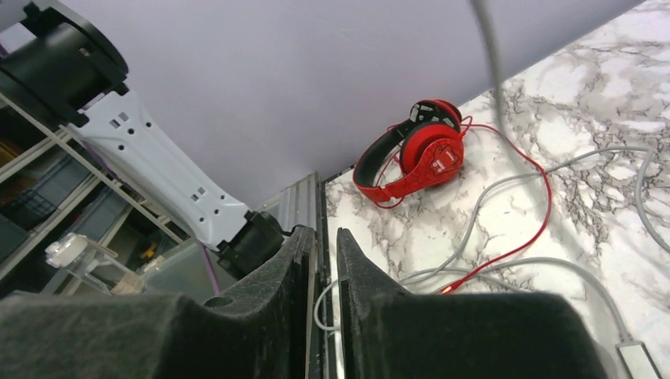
Q1. Would the gripper have to move left or right to meet the red-and-black headphones?
A1. right

Q2. Compute the distance along the gripper's forward axis from the finger tips to the red-and-black headphones. (Unit: centimeters)
A2. around 24.7 cm

